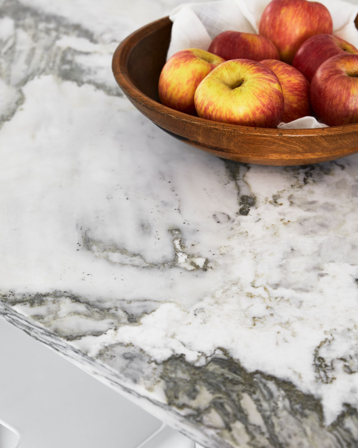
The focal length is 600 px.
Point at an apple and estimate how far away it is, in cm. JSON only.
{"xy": [240, 95], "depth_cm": 52.9}
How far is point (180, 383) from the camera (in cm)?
43.2
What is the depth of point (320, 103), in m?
0.57
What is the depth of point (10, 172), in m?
0.59
